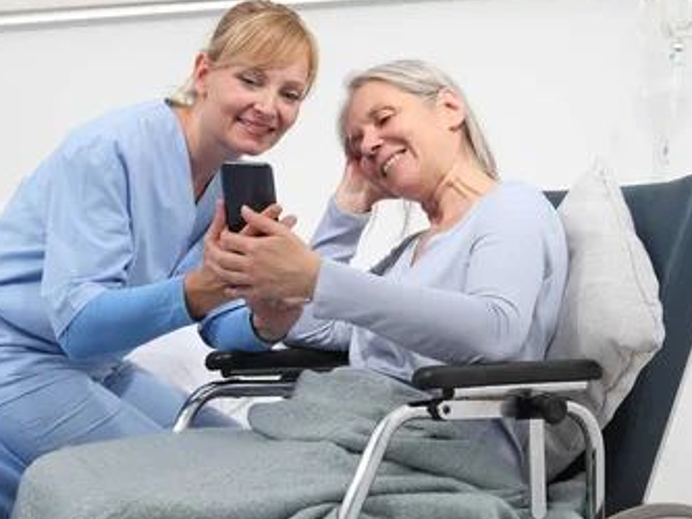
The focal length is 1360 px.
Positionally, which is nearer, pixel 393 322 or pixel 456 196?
pixel 393 322

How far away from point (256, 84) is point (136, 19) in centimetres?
155

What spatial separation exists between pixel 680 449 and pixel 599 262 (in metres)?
1.49

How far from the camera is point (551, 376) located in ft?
5.33

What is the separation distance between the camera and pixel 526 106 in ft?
10.8

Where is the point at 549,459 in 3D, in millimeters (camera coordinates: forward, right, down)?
(1839, 269, 265)

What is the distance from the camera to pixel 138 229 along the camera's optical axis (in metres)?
2.07

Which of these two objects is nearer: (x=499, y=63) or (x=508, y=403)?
(x=508, y=403)

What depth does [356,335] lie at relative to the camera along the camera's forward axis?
6.61 ft

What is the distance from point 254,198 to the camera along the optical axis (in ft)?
5.80

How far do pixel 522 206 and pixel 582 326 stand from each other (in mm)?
175

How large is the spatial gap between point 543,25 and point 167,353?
127 cm

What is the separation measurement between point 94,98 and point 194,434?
6.15 ft

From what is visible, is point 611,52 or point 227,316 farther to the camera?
point 611,52

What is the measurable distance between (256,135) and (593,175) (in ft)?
1.69

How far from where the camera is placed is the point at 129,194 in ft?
6.74

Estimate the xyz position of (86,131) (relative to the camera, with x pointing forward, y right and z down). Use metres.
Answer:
(2.06, -0.40, -0.19)

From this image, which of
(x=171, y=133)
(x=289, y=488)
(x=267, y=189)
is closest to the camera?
(x=289, y=488)

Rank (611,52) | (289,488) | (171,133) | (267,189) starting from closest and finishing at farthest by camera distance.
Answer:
1. (289,488)
2. (267,189)
3. (171,133)
4. (611,52)

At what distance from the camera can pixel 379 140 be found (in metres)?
2.01

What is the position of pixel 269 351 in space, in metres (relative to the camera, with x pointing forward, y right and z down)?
(2.09, -0.12, 0.14)

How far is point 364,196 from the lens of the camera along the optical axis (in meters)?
2.19

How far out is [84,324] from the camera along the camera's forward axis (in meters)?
1.91
